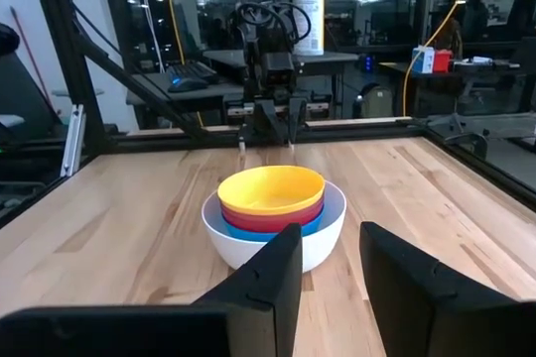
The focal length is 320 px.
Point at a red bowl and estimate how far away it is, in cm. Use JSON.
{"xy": [249, 222], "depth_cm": 31.8}
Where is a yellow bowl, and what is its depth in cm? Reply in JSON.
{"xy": [266, 189], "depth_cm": 40.9}
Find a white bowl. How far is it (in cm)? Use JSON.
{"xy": [235, 249], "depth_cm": 30.5}
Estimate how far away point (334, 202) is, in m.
0.383
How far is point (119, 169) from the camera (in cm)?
61.6
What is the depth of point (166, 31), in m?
3.086
